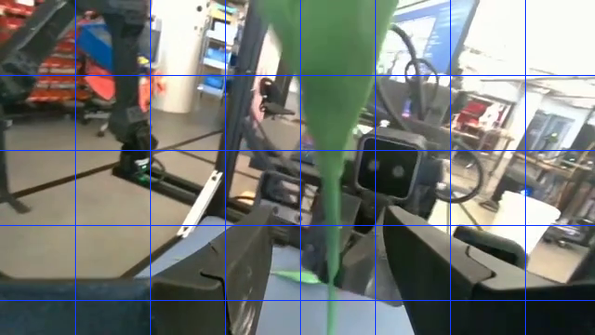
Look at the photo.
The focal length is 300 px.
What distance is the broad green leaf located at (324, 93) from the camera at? 0.08 m
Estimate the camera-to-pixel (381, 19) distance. 0.07 m
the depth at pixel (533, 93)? 4.08 m
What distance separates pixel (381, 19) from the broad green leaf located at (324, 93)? 0.02 m
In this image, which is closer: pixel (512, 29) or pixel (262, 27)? Pixel (262, 27)
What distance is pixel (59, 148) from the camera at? 2.43 m
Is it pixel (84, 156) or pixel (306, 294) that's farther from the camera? Pixel (84, 156)
